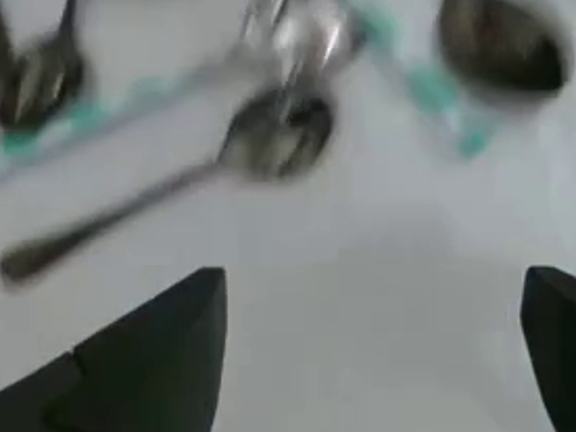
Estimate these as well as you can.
sensor-to-surface at 44,351 distance: 12.4in
the surface at 391,28 distance from lens: 11.2in
camera depth of the surface at 556,170: 11.1in
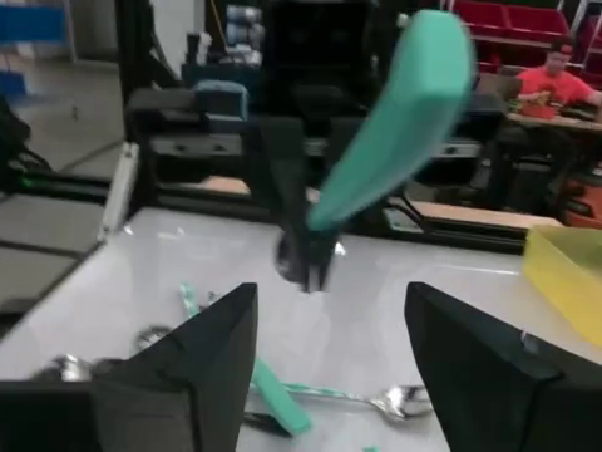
sensor-to-surface at 53,54 distance: 185.0in
the surface at 571,217 distance from lens: 109.6in
camera depth of the surface at 521,190: 110.3in
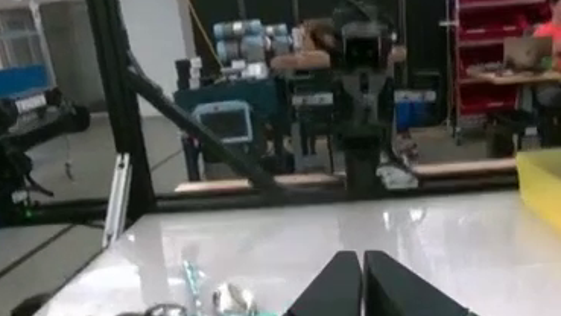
sensor-to-surface at 37,255 distance: 116.3in
the surface at 240,101 distance from lens: 112.8in
camera depth of the surface at 557,208: 22.4in
